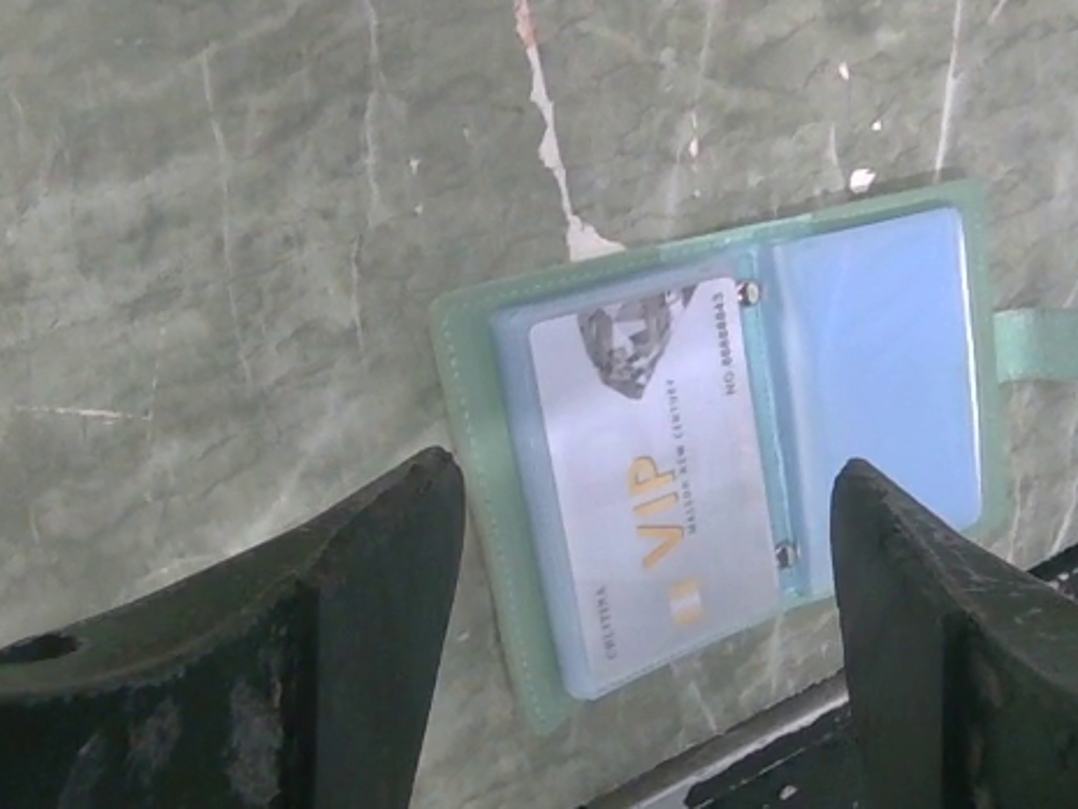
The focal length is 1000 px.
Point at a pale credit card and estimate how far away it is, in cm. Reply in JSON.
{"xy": [636, 362], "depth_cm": 22.7}
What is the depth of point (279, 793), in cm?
8.2
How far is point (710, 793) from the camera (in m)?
0.268
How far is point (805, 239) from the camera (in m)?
0.250
